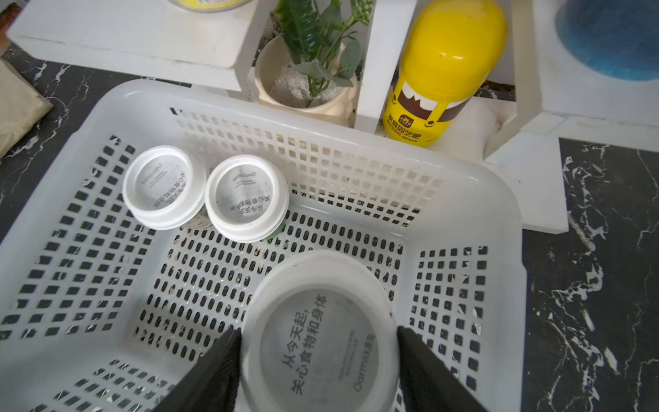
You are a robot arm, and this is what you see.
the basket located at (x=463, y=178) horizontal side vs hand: right
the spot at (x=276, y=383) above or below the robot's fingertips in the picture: below
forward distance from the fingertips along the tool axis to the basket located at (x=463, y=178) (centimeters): 10
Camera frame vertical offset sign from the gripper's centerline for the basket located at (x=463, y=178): up
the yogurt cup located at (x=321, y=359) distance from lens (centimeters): 8
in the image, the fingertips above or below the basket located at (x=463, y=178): below
